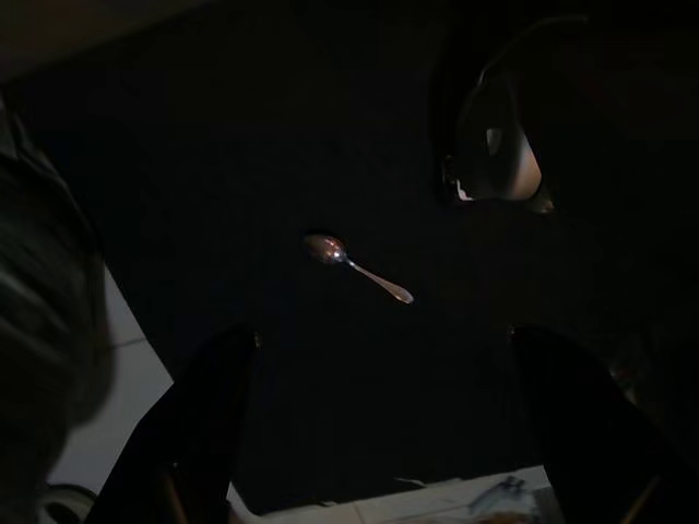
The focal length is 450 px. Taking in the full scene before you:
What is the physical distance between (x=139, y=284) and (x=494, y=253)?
394 millimetres

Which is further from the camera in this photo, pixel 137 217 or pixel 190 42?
pixel 137 217

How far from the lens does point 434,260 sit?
491 mm

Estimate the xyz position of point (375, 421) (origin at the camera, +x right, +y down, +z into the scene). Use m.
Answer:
(0.026, 0.207, 0.578)

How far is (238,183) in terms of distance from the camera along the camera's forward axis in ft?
1.489

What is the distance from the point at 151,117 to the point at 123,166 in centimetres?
5.9

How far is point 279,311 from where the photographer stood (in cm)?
50.9

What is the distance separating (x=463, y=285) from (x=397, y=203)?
0.403ft

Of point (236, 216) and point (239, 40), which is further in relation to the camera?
point (236, 216)

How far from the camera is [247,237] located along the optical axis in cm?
47.5

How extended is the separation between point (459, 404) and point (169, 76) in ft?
1.620

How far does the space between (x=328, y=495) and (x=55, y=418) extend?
0.369 meters

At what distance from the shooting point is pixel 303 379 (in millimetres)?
546

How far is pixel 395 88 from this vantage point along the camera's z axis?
427mm

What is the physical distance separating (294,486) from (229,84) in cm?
52.0

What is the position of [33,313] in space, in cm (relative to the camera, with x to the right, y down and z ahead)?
(-29.6, 4.8, 40.8)

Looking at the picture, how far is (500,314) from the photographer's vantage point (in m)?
0.519

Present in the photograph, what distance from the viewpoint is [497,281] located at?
0.503 meters

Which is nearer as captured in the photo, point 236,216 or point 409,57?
point 409,57

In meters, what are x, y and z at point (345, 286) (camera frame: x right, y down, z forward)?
(-0.010, 0.028, 0.499)

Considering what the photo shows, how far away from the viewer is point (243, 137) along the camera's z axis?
1.434 feet
